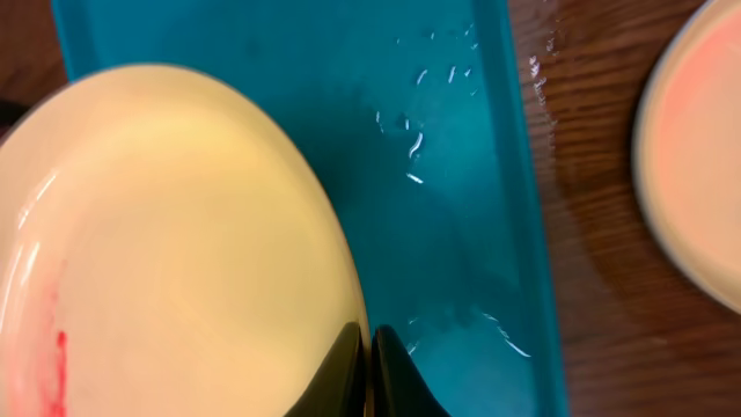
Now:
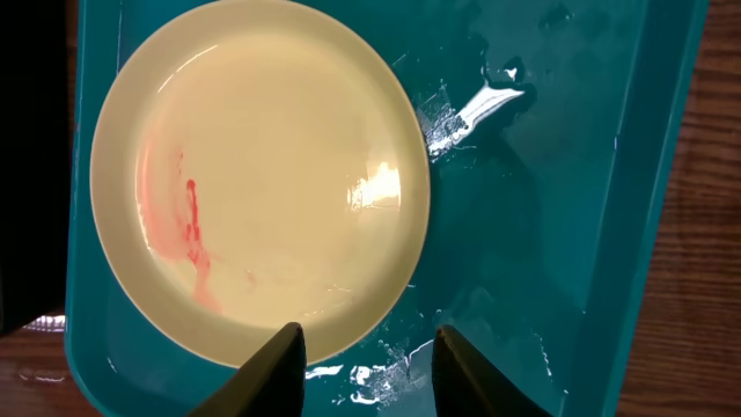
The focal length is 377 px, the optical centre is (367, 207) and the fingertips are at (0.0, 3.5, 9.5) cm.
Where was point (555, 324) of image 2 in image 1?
[501, 305]
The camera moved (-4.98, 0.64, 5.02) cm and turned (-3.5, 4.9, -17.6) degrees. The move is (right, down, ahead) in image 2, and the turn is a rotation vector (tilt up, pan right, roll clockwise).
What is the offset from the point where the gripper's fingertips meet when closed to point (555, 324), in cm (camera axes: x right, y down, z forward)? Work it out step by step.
Match in image 1: (501, 305)
Lens distortion: small
With the camera's turn undone = (501, 305) rotated by (3.5, -4.9, 17.6) degrees = (434, 309)
Shift in x = 434 - 555 = -121 px
Pixels from centre = 434 - 367 = 67 px
Depth = (focal length * move right - pixels from centre * move ahead) / shift = (377 * (-4.98) - 67 * 5.02) / (-121) = (-1877.46 - 336.34) / (-121) = -2213.8 / (-121) = 18.3 cm
Right of the camera = (x - centre x) * depth / focal length = (555 - 367) * 18.3 / 377 = 9.1 cm
Down from the camera = (y - centre y) * depth / focal length = (324 - 207) * 18.3 / 377 = 5.7 cm
From the fingertips = (right, down, depth) - fingertips = (9.1, 5.7, 18.3) - (0.0, 3.5, 9.5) = (9.1, 2.2, 8.8) cm
Between the fingers? no
